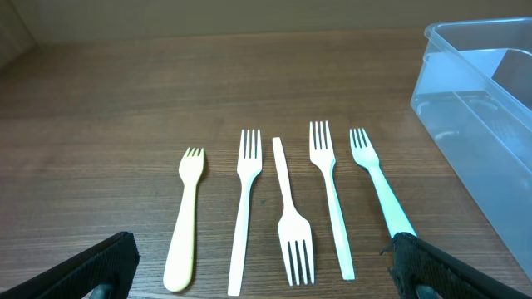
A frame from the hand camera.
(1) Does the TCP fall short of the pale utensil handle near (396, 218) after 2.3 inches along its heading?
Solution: Yes.
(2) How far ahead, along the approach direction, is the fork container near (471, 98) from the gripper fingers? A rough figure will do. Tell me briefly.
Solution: 7 inches more.
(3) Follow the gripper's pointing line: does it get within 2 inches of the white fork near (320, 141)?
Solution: No.
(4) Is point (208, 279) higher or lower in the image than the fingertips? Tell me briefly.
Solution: In the image, point (208, 279) appears lower than the fingertips.
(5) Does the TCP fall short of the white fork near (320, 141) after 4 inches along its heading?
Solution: Yes.
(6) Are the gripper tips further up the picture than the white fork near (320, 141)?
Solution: No.
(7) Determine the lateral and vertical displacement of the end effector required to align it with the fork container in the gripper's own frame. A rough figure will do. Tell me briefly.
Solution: Roughly 7 inches right and 0 inches up.
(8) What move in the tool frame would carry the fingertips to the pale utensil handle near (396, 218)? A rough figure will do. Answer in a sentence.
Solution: Move 5 inches right, 3 inches down and 5 inches forward.
